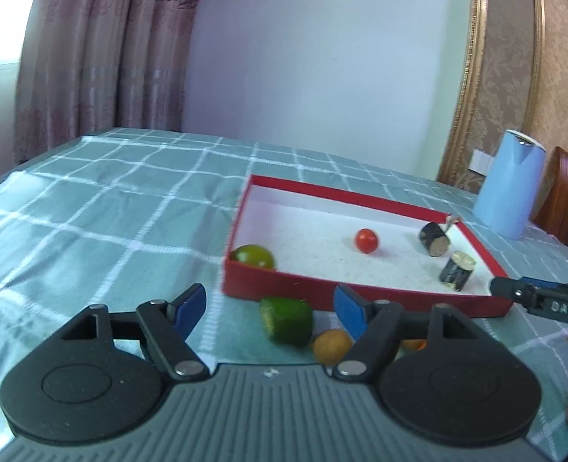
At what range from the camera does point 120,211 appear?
269mm

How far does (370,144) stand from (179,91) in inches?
36.27

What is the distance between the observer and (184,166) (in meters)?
0.42

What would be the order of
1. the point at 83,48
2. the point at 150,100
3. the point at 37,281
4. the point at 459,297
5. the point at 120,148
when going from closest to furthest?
the point at 37,281, the point at 459,297, the point at 120,148, the point at 83,48, the point at 150,100

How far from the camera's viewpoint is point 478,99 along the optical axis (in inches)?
31.87

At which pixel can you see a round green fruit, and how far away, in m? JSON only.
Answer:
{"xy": [252, 256], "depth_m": 0.201}

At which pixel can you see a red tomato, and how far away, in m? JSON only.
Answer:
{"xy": [365, 241], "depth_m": 0.287}

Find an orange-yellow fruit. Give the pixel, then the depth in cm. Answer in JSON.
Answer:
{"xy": [332, 347], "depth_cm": 15.6}

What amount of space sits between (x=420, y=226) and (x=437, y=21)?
106.8cm

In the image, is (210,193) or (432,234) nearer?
(432,234)

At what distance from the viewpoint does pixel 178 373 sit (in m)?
0.06

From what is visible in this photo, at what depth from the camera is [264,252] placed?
0.684ft

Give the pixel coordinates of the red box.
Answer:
(384, 294)

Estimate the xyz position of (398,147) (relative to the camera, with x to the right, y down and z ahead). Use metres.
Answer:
(0.497, -0.352, 1.085)

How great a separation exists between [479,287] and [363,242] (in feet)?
0.56

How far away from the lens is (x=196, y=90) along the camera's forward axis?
3.769ft

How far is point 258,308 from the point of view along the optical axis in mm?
201

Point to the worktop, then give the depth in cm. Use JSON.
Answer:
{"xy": [92, 227], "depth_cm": 23.2}

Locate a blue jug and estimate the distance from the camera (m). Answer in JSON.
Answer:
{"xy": [507, 185], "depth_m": 0.457}

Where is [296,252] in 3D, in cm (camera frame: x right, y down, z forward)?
(1.2, 2.1, 27.2)

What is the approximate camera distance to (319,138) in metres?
1.15

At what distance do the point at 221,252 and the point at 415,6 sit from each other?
1.26 meters

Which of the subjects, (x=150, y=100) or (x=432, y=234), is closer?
(x=432, y=234)
